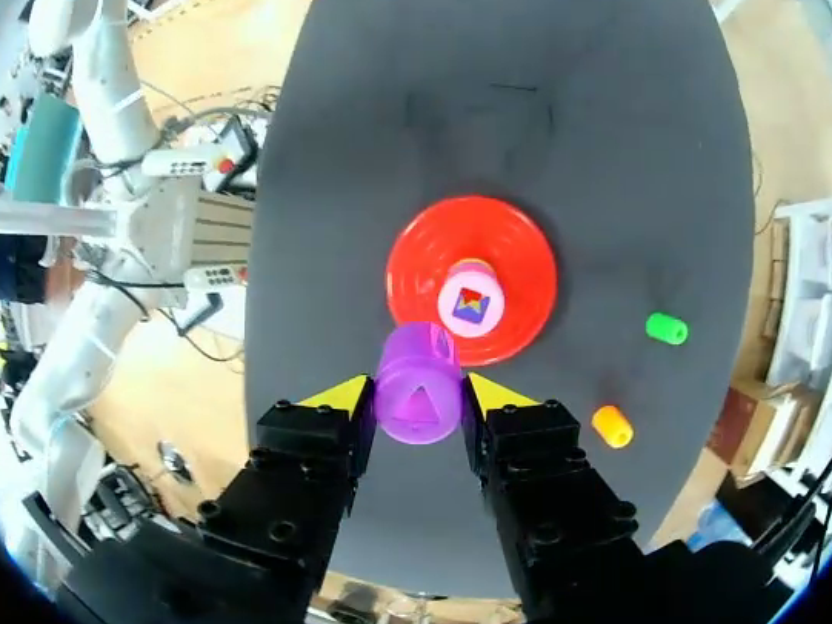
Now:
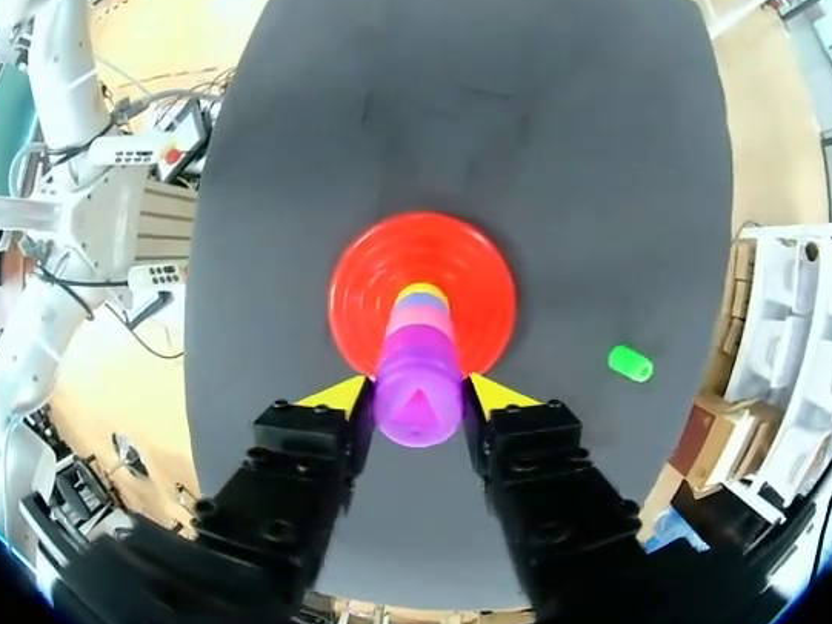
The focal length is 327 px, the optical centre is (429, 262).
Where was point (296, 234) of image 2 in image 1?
[351, 226]
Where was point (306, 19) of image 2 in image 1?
[340, 34]
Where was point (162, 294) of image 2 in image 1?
[213, 300]
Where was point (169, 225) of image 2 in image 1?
[224, 231]
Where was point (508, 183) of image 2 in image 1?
[540, 167]
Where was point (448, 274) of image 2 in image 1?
[493, 251]
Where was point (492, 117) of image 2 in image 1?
[521, 109]
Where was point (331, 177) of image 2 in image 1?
[381, 173]
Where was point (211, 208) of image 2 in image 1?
[269, 209]
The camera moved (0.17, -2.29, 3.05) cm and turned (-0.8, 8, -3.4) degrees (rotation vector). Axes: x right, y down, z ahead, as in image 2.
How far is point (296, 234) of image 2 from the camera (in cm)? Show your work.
Match in image 1: (351, 226)
Lens distortion: too large to triangulate
Depth: about 30.3 cm
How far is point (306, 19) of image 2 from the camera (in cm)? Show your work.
Match in image 1: (340, 34)
Lens distortion: too large to triangulate
Depth: about 28.9 cm
